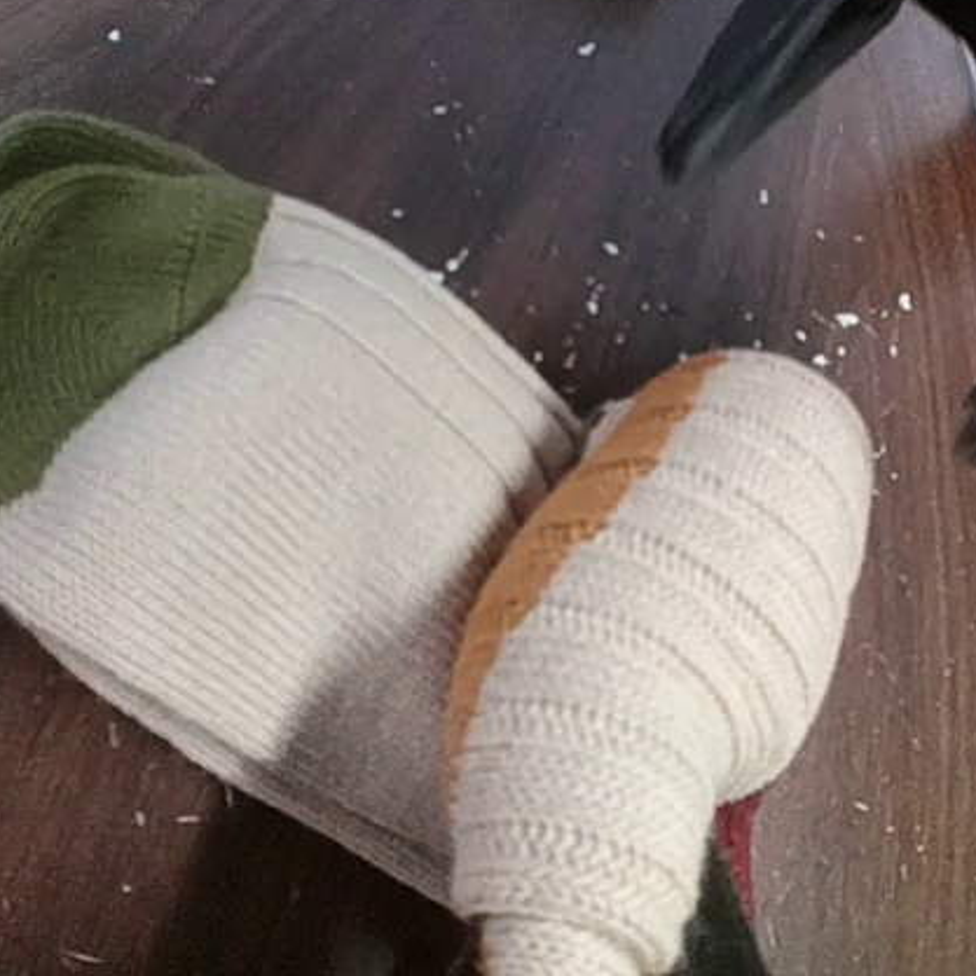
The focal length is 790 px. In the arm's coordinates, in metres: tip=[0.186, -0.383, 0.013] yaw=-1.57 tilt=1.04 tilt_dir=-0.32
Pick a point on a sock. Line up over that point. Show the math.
Sock: pixel (651, 642)
Where the gripper would land: (609, 838)
Gap right in the picture ≈ -0.010 m, ignoring height (the point only appears right of the landing spot because of the viewpoint)
Gap up in the picture ≈ 0.020 m
Picture right, in the arm's axes = (cos(yaw), sin(yaw)) = (cos(-1.57), sin(-1.57)) = (0.001, -1.000)
Picture up, in the arm's axes = (-sin(yaw), cos(yaw)) = (1.000, 0.001)
Move = gap right × picture right + gap up × picture up = -0.010 × (0.001, -1.000) + 0.020 × (1.000, 0.001) = (0.020, 0.010) m
Goal = tip + move = (0.186, -0.383) + (0.020, 0.010) = (0.206, -0.373) m
Distance to move = √(0.020² + 0.010²) = 0.022 m
Lined up before moving (within 0.02 m)? 0.022 ≥ 0.02, so no
